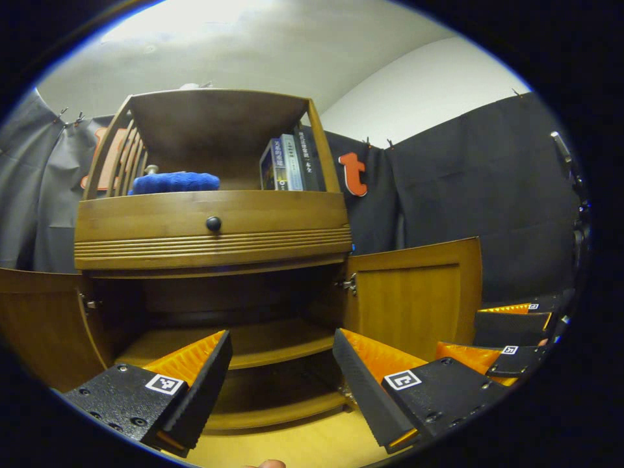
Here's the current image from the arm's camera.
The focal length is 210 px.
(1) From the blue cloth @ x=175, y=182, how far is the shoe cabinet @ x=212, y=234 (cm)?
Solution: Approx. 14.3 cm
(2) Which is nearer to the camera, would you say: the point at x=401, y=140 or the shoe cabinet @ x=212, y=234?
Solution: The shoe cabinet @ x=212, y=234
(3) Looking at this photo, is the bare inner shelves @ x=248, y=344 or the blue cloth @ x=175, y=182 farther from where the picture was taken?
Solution: The bare inner shelves
(4) How far away from the viewer does the point at x=156, y=328 sit (cm)?
Solution: Approx. 43.7 cm
(5) camera to the point at x=184, y=106 distance pls
(in cm)
Solution: Approx. 43.3 cm
(6) How far from the camera would you say the point at x=188, y=208 is (cm)?
Solution: Approx. 29.0 cm
(7) what depth is the point at x=455, y=198 at
(in cm)
Solution: Approx. 81.8 cm
(8) In this picture, how far from the camera is the point at x=158, y=107 (cm)?
Solution: Approx. 38.9 cm
